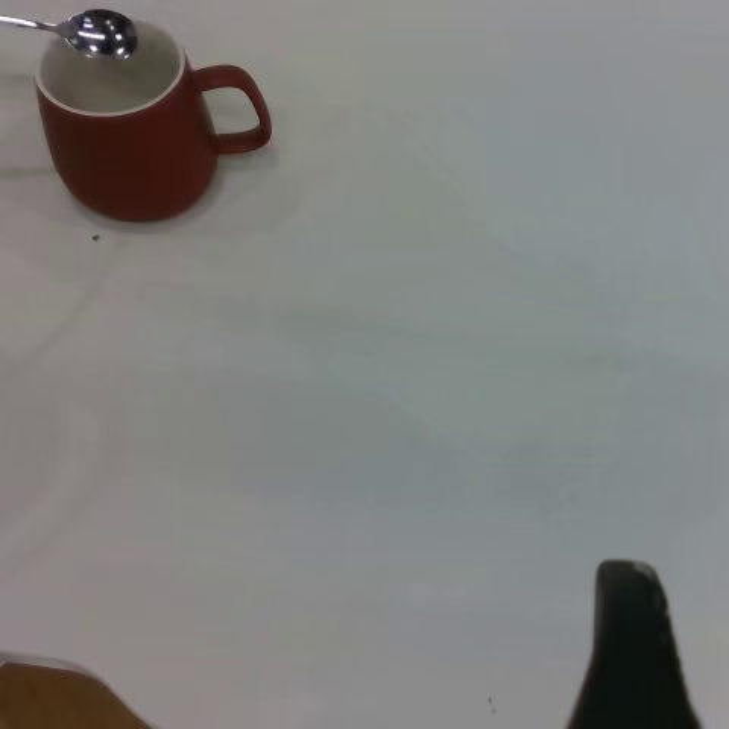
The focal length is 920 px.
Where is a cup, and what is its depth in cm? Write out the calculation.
Position in the image: (129, 128)
Endpoints: (47, 142), (261, 97)
Size in pixels = sqrt((261 - 47)^2 + (142 - 97)^2) = 219 px
Actual size ≈ 12.5 cm
Depth = focal length * actual size / size in pixels = 920 * 12.5 / 219 = 52.5 cm
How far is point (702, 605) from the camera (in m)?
0.474
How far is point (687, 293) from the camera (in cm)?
57.2
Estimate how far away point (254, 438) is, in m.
0.503
